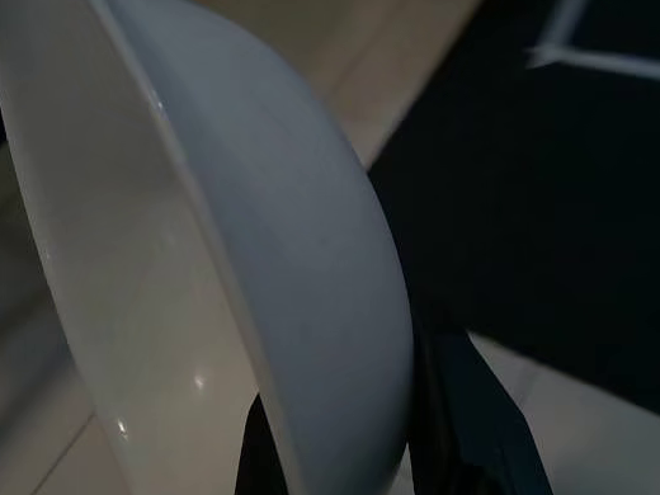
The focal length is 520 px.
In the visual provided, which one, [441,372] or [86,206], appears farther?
[86,206]

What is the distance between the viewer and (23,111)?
0.15 metres

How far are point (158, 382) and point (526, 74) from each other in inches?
39.83

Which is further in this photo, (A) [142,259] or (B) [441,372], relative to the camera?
(A) [142,259]

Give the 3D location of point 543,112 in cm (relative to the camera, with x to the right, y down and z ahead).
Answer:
(38.8, -24.5, 95.0)

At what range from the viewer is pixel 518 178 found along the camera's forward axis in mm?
883

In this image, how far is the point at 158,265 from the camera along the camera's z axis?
186 mm

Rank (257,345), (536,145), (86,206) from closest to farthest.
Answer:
(257,345)
(86,206)
(536,145)

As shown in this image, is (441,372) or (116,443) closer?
(441,372)

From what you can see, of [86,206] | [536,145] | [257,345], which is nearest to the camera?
[257,345]

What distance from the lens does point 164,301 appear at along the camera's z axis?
0.19 metres

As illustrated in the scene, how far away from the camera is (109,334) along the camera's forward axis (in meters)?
0.19

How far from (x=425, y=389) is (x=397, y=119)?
98.0 centimetres

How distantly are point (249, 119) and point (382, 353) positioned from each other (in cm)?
3.5

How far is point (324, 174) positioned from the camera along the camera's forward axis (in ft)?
0.23

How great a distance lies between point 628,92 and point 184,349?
3.300 feet

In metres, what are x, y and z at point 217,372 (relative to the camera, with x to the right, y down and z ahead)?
(-0.040, 0.045, 0.185)

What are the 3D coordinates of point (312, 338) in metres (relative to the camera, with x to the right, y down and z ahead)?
(-0.002, 0.011, 0.062)

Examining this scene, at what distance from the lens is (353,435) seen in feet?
0.21

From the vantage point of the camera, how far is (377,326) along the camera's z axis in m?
0.07

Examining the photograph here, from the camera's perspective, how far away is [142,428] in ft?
0.61

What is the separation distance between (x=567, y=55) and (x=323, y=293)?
1129 millimetres

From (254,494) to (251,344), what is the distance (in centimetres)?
2.2
